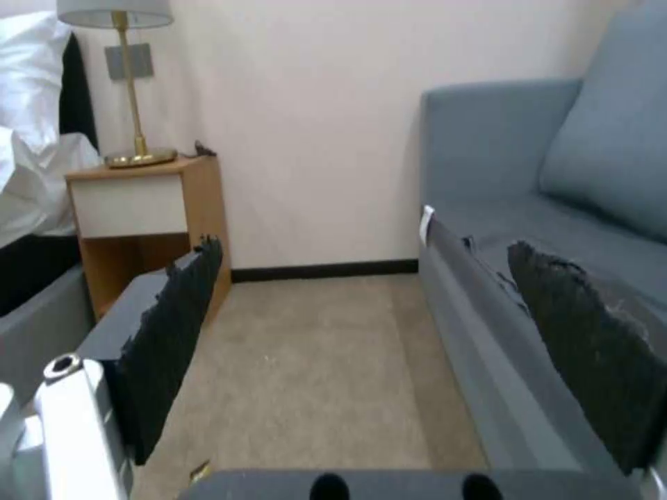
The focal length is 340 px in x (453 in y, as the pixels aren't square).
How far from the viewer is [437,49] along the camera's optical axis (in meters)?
1.283

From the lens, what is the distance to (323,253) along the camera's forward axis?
1.489 meters

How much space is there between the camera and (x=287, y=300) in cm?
136.9

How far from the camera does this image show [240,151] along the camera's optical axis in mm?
1404

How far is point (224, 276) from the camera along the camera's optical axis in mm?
1433

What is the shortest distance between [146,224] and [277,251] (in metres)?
0.531

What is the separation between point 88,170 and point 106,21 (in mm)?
371

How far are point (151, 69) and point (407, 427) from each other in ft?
4.472

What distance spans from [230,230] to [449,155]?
3.057 ft

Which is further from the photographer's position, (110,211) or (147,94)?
(147,94)

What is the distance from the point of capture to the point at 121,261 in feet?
4.341

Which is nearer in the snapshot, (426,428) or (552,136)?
(426,428)

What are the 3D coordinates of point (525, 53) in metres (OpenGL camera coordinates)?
(0.725, 0.564, -1.270)

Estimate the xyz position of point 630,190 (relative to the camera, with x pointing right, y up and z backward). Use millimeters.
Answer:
(697, 107, -789)

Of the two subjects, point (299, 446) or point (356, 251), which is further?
point (356, 251)

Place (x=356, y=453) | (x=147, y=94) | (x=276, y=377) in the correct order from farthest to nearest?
(x=147, y=94)
(x=276, y=377)
(x=356, y=453)

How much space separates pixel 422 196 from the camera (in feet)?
4.333

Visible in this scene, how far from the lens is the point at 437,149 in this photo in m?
1.226

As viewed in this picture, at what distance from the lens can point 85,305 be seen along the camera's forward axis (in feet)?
3.882

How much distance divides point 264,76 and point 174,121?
40.7cm

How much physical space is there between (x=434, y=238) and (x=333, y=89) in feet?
2.106

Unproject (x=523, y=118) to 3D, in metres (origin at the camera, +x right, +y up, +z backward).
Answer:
(0.654, 0.344, -1.160)

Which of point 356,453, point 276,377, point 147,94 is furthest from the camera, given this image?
point 147,94
